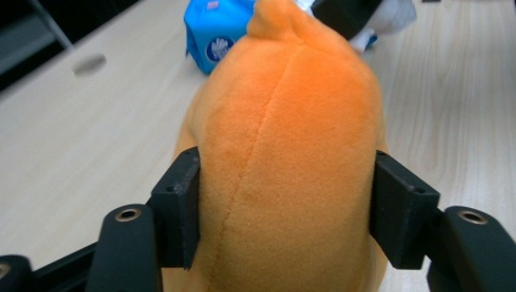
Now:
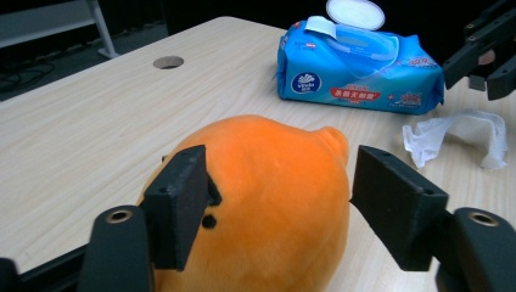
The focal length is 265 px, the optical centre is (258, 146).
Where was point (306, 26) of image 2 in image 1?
out of view
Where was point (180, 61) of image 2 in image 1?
[103, 59]
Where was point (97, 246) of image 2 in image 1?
on the gripper
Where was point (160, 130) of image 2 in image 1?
[75, 146]
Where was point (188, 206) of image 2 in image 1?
on the gripper
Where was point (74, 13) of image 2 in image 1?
[32, 34]
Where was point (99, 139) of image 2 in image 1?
[12, 172]
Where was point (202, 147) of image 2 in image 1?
on the gripper
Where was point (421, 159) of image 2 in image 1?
hidden
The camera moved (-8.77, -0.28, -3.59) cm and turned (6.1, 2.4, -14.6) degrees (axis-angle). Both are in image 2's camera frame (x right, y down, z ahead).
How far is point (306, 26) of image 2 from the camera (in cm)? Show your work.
Match in image 1: out of view, so can't triangulate
Depth by eye ≈ 33.5 cm
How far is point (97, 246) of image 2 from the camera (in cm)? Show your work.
Match in image 1: it moves with the camera, so can't triangulate
Depth by eye ≈ 5.2 cm
